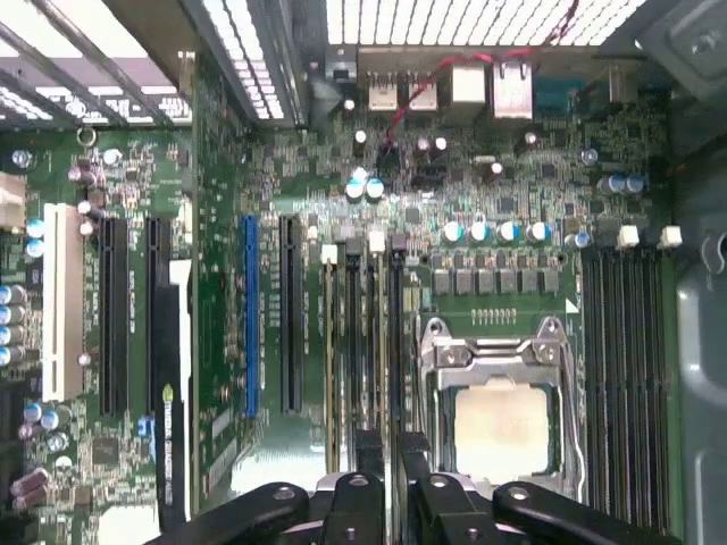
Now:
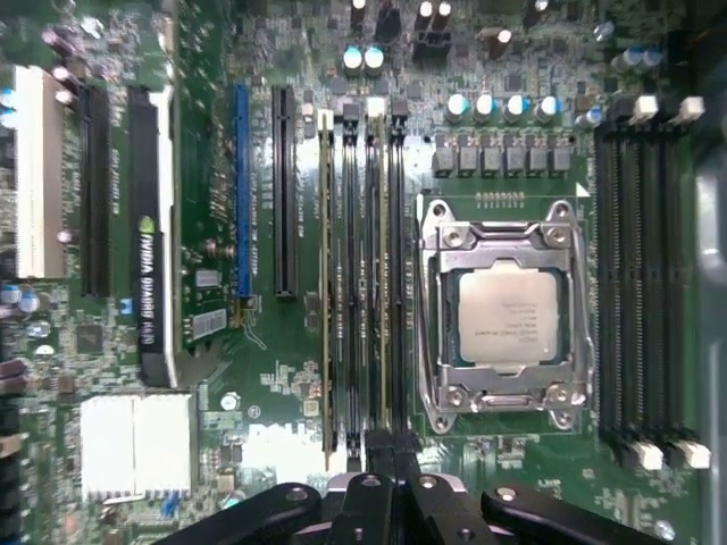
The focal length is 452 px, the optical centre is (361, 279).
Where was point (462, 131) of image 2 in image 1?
[458, 251]
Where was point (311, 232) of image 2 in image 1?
[316, 349]
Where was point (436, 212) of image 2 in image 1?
[434, 329]
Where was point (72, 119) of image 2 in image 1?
[91, 243]
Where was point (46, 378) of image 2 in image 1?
[64, 489]
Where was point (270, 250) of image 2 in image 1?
[278, 368]
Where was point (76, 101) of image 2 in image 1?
[97, 230]
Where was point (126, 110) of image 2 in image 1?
[142, 234]
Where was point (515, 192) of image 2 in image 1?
[507, 308]
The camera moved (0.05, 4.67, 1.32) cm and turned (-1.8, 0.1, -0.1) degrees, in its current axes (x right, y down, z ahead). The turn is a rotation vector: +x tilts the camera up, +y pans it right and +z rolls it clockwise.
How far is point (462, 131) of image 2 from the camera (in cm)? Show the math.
Match in image 1: (458, 251)
Lens distortion: small
With the camera's turn undone = (458, 251) rotated by (1.8, -0.1, 0.1) degrees = (457, 237)
Disparity in y = 237 - 131 = 106 px
Pixels from centre = 237 - 279 = -42 px
Depth = (focal length * move down - pixels from centre * move ahead) / disparity = (452 * 4.67 - (-42) * 1.32) / 106 = (2110.84 - (-55.44)) / 106 = 2166.28 / 106 = 20.4 cm
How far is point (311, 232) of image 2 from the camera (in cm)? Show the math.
Match in image 1: (316, 349)
Lens distortion: small
With the camera's turn undone = (316, 349) rotated by (1.8, -0.1, 0.1) degrees = (315, 334)
Disparity in y = 334 - 232 = 102 px
Pixels from centre = 334 - 279 = 55 px
Depth = (focal length * move down - pixels from centre * move ahead) / disparity = (452 * 4.67 - 55 * 1.32) / 102 = (2110.84 - 72.6) / 102 = 2038.24 / 102 = 20.0 cm
